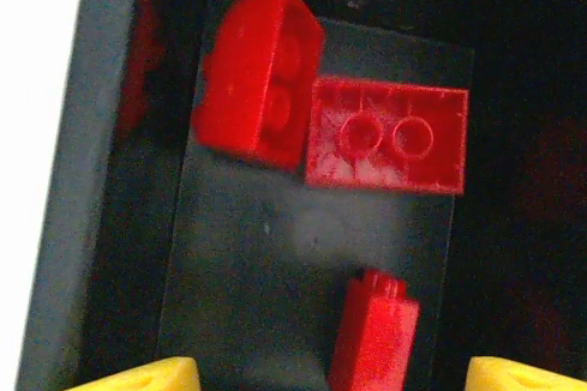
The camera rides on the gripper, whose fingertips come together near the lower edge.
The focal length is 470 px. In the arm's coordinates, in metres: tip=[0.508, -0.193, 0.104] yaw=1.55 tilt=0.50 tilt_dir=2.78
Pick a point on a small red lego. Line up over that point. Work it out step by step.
Small red lego: at (372, 349)
Where the gripper would land: (293, 308)
Error right in the image ≈ 0.020 m
Error up in the image ≈ -0.007 m
Image right, in the arm's axes = (cos(yaw), sin(yaw)) = (cos(1.55), sin(1.55)) = (0.021, 1.000)
Image up, in the arm's axes = (-sin(yaw), cos(yaw)) = (-1.000, 0.021)
Move = error right × image right + error up × image up = 0.020 × (0.021, 1.000) + (-0.007) × (-1.000, 0.021) = (0.007, 0.020) m
New position = tip + move = (0.508, -0.193) + (0.007, 0.020) = (0.515, -0.173) m
Distance to move = √(0.007² + 0.020²) = 0.021 m
Lined up already (within 0.02 m)? 0.021 ≥ 0.02, so no
